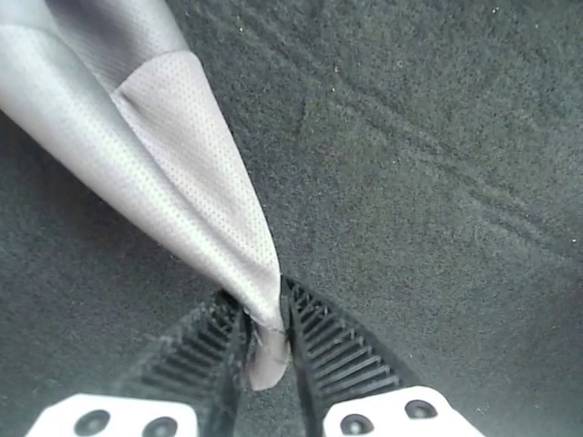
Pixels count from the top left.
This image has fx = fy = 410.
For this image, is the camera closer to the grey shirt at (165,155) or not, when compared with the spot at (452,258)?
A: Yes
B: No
A
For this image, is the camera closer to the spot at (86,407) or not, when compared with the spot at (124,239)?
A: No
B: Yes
B
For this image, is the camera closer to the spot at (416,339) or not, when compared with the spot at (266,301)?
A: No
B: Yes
A
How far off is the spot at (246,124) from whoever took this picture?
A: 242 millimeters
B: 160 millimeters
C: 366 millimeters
B
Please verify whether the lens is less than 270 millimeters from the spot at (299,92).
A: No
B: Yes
B
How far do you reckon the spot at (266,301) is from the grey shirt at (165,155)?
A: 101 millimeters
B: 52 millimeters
B
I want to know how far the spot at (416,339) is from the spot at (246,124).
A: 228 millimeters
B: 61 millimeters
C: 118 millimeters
C
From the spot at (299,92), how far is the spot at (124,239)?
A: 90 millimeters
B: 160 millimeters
A
